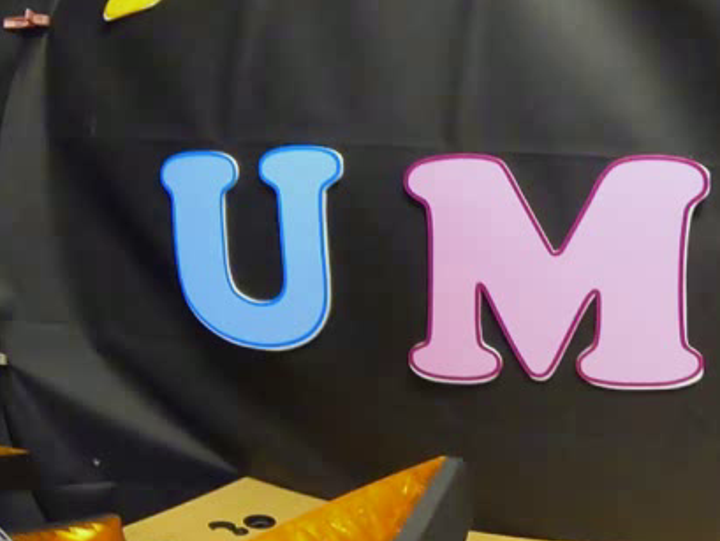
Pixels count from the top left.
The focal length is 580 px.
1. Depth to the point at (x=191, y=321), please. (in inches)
34.5 inches
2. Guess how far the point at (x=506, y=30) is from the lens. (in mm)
609 millimeters
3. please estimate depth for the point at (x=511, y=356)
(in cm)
65.4 centimeters
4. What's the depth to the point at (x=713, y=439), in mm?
557 millimeters
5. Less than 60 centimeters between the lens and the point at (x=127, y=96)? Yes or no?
no
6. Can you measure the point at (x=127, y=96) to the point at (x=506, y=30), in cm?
64.3 centimeters
